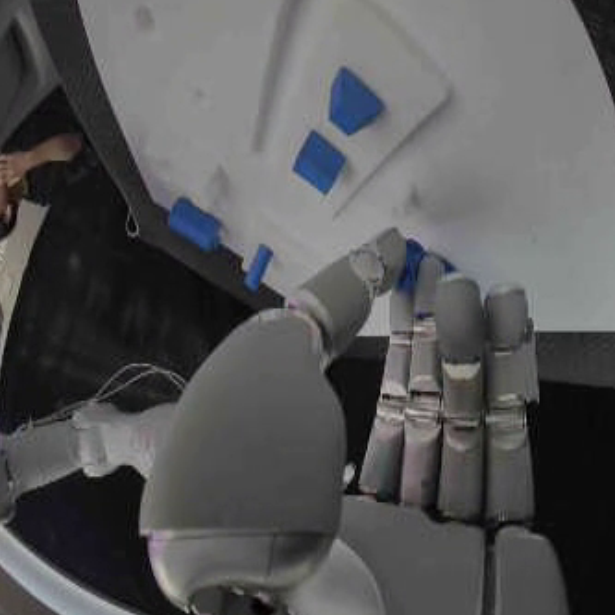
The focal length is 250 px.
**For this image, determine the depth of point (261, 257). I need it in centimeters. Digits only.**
25.4

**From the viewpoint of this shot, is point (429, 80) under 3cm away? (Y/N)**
N

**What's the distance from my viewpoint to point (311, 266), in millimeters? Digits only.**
258

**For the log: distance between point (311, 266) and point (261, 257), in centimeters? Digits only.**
5.0

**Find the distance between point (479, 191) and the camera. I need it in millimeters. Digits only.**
100

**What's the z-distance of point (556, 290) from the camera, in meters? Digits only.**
0.104

